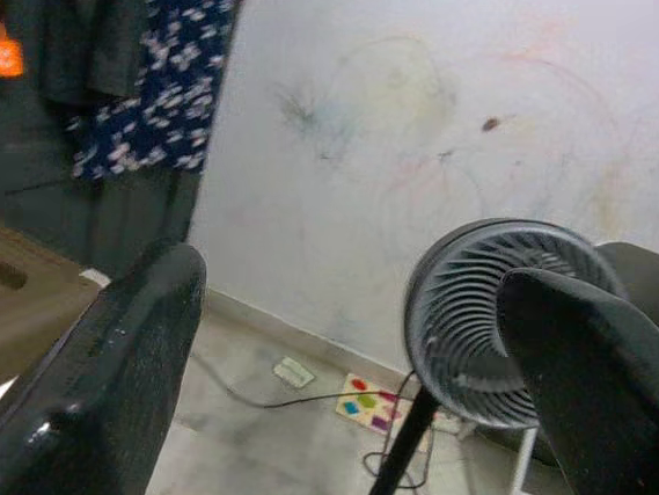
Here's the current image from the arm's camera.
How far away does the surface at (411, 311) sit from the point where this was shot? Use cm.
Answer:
~58.7 centimeters.
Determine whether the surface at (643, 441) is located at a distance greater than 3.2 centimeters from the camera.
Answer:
Yes.
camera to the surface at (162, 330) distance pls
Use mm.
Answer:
~74 millimeters.
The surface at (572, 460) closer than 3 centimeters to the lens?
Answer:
No.
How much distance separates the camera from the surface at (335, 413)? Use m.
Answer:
~1.340 meters.
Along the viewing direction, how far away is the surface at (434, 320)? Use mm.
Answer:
~597 millimeters.
